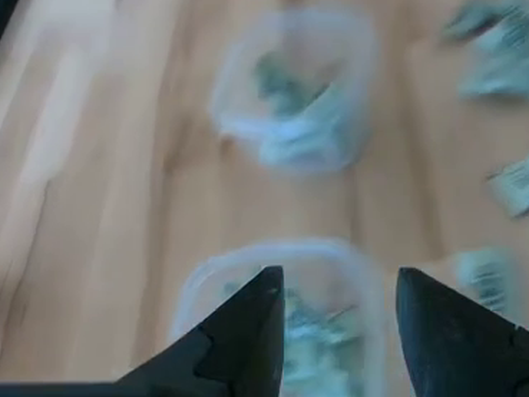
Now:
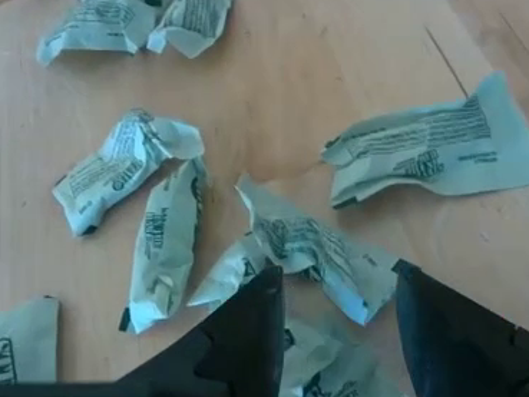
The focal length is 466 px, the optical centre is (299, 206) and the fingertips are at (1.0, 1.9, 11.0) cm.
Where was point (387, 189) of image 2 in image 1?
out of view
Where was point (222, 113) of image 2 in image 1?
out of view
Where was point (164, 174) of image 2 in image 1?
out of view
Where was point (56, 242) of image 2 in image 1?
[498, 214]
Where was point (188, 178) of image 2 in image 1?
out of view
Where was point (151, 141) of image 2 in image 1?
out of view
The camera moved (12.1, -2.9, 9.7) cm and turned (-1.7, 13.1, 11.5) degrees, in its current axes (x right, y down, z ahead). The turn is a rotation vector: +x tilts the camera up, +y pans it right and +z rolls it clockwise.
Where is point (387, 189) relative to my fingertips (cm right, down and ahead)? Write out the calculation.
In image 1: out of view, so can't triangulate
Depth ≈ 13.2 cm
Right of the camera = (x - centre x) × depth / focal length = (387 - 299) × 13.2 / 466 = 2.5 cm
Down from the camera = (y - centre y) × depth / focal length = (189 - 206) × 13.2 / 466 = -0.5 cm
From the fingertips = (right, down, depth) - fingertips = (2.5, -0.5, 13.2) - (1.0, 1.9, 11.0) = (1.5, -2.4, 2.2) cm
Would the fingertips close on that exact spot? no
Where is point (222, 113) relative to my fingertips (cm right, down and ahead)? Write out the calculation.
In image 1: out of view, so can't triangulate
Depth ≈ 15.7 cm
Right of the camera = (x - centre x) × depth / focal length = (222 - 299) × 15.7 / 466 = -2.6 cm
Down from the camera = (y - centre y) × depth / focal length = (113 - 206) × 15.7 / 466 = -3.1 cm
From the fingertips = (right, down, depth) - fingertips = (-2.6, -3.1, 15.7) - (1.0, 1.9, 11.0) = (-3.6, -5.0, 4.7) cm
Would the fingertips close on that exact spot? no
